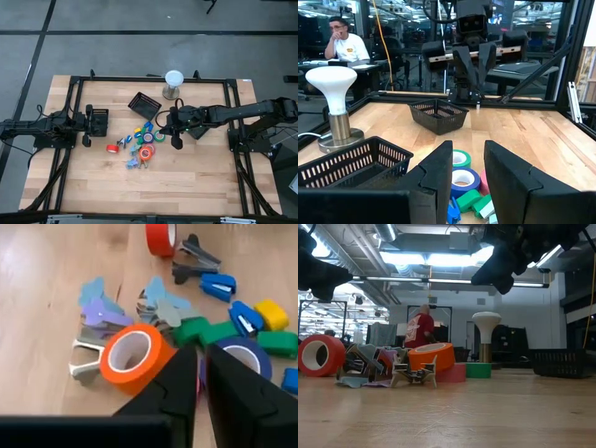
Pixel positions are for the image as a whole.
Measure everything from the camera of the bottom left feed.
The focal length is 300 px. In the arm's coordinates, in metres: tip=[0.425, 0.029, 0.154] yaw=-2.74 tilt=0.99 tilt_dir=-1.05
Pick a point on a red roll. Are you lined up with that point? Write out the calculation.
Red roll: pixel (161, 228)
Spot straight below the gripper: (224, 444)
Gap right in the image: about -0.046 m
Gap up in the image: about 0.213 m
Image right, in the arm's axes = (cos(yaw), sin(yaw)) = (cos(-2.74), sin(-2.74)) = (-0.920, -0.391)
Image up, in the arm's axes = (-sin(yaw), cos(yaw)) = (0.391, -0.920)
Move = gap right * image right + gap up * image up = -0.046 * (-0.920, -0.391) + 0.213 * (0.391, -0.920) = (0.126, -0.178) m
Target = tip + move = (0.425, 0.029) + (0.126, -0.178) = (0.551, -0.149) m
Length of the move = sqrt(0.126^2 + (-0.178)^2) = 0.218 m
Lined up (within 0.02 m)? 0.218 >= 0.02, so no
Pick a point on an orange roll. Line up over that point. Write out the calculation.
Orange roll: pixel (128, 355)
Spot straight below the gripper: (224, 444)
Gap right in the image: about -0.080 m
Gap up in the image: about 0.074 m
Image right, in the arm's axes = (cos(yaw), sin(yaw)) = (cos(-2.74), sin(-2.74)) = (-0.920, -0.391)
Image up, in the arm's axes = (-sin(yaw), cos(yaw)) = (0.391, -0.920)
Move = gap right * image right + gap up * image up = -0.080 * (-0.920, -0.391) + 0.074 * (0.391, -0.920) = (0.103, -0.037) m
Target = tip + move = (0.425, 0.029) + (0.103, -0.037) = (0.528, -0.008) m
Length of the move = sqrt(0.103^2 + (-0.037)^2) = 0.109 m
Lined up to begin with (within 0.02 m)? 0.109 >= 0.02, so no
